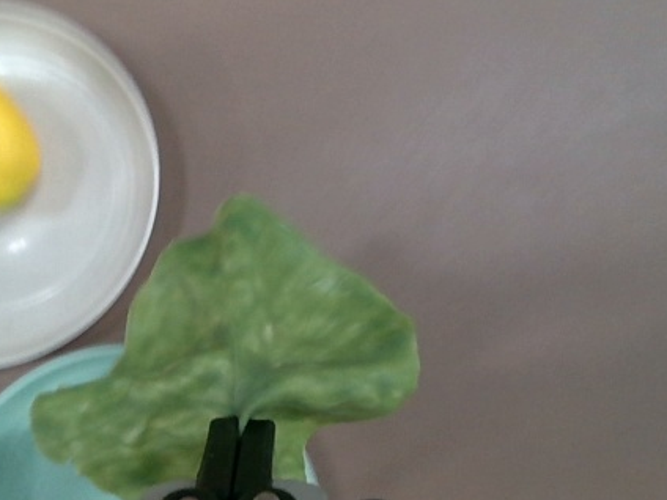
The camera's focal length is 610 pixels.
Point (30, 22) — depth in mm? Answer in JSON.
Answer:
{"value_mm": 319}
Camera-to-point (346, 164) range in mm? Answer in JSON.
Answer:
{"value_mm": 357}
Please verify whether the lens is less than 200 mm from point (546, 302). Answer in JSON.
Answer:
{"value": false}
How much more distant than point (164, 389) is point (121, 246) in mm? Answer in JSON.
Answer:
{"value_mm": 160}
please estimate depth for point (49, 474)
Give it in mm. Answer in JSON.
Answer:
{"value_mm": 311}
the depth at point (460, 150) in mm? Answer in JSON.
Answer:
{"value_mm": 367}
Distance, point (164, 389) to point (460, 150) in mm? Answer in JSON.
Answer:
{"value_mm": 257}
How far apart, point to point, are point (30, 22) and point (346, 164) in mm? Answer in JSON.
Answer:
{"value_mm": 195}
